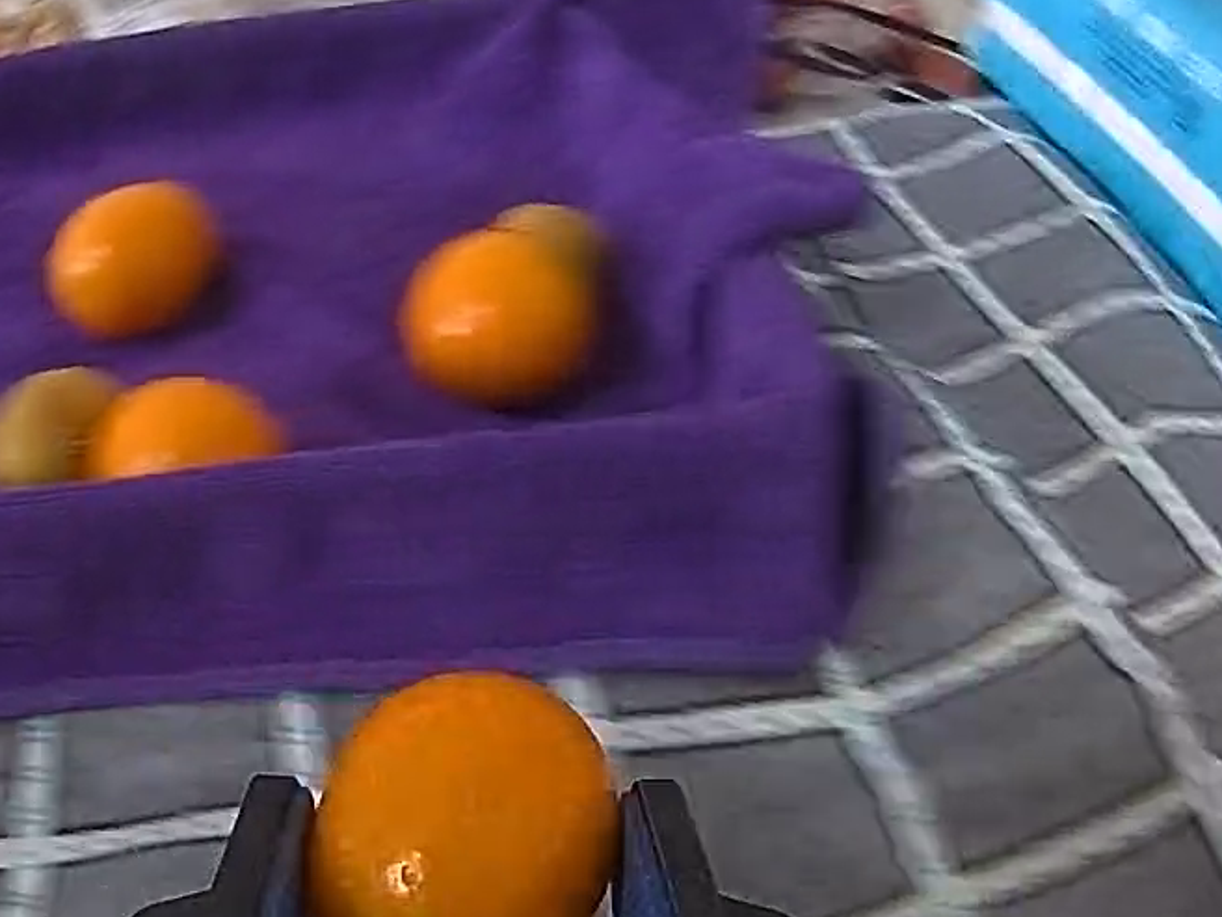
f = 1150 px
**Which of the round orange at (x=467, y=811) or the egg-shaped orange fruit at (x=499, y=324) has the larger y coordinate if y increases upward in the image?**
The egg-shaped orange fruit.

**To make the egg-shaped orange fruit at (x=499, y=324) as far from the camera as the round orange at (x=467, y=811), which way would the egg-shaped orange fruit at (x=499, y=324) need to move, toward the camera or away from the camera?**
Toward the camera.

**If a printer prints this photo starting from its bottom edge, which of the egg-shaped orange fruit at (x=499, y=324) or the round orange at (x=467, y=811) gets printed first?**
The round orange.

